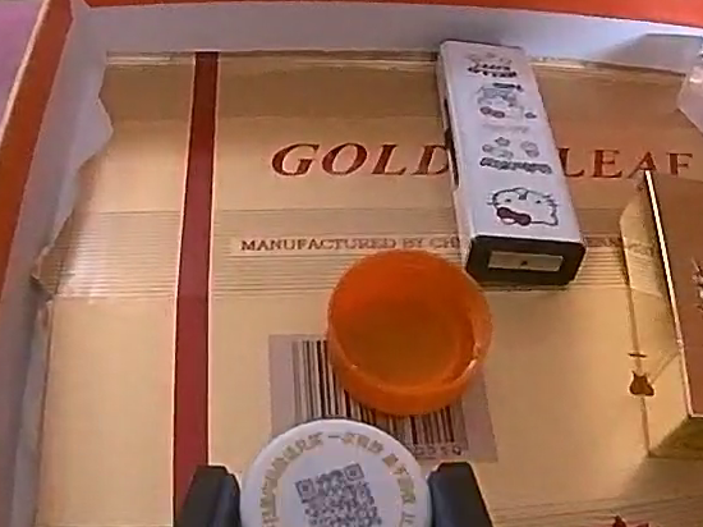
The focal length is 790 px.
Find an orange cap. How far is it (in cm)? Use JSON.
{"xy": [409, 329], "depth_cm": 14.3}
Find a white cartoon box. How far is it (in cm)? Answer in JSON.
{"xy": [508, 182], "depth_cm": 16.6}
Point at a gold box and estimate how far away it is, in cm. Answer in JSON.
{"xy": [693, 339], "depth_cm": 13.7}
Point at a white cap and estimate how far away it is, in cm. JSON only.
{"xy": [335, 518], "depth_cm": 11.3}
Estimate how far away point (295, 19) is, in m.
0.202
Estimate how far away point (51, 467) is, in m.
0.134
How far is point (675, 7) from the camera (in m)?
0.206
